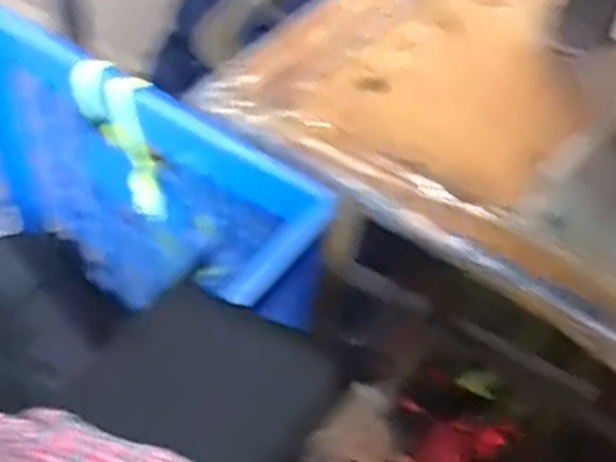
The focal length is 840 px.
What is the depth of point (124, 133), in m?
1.03
